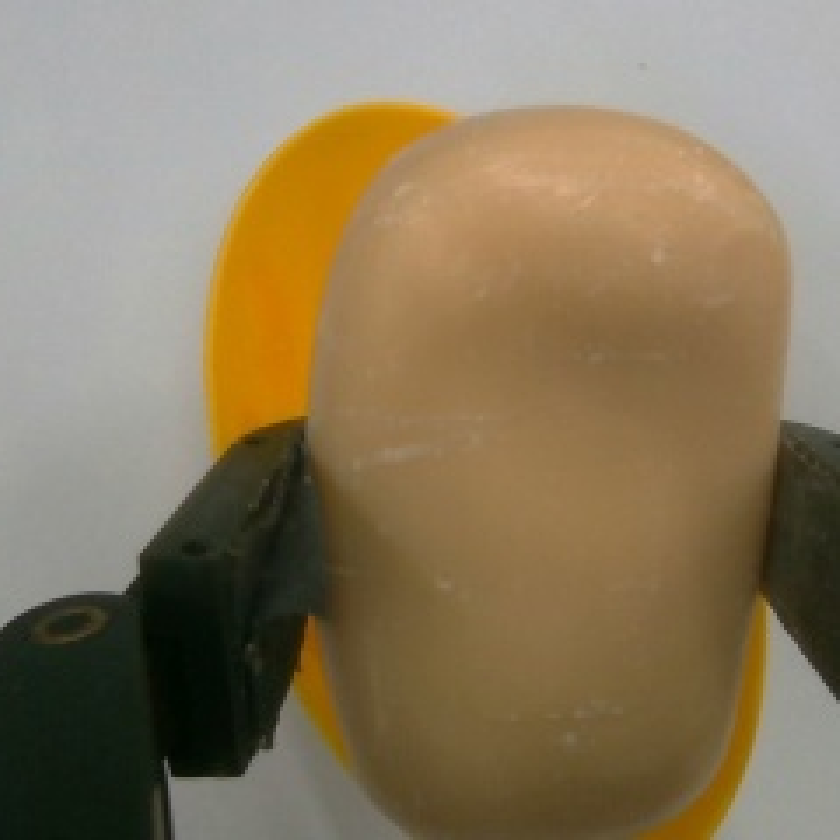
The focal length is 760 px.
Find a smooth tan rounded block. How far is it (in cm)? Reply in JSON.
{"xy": [554, 337], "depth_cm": 7.5}
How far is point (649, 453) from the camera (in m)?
0.079
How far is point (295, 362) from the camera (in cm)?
12.7
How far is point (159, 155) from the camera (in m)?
0.190
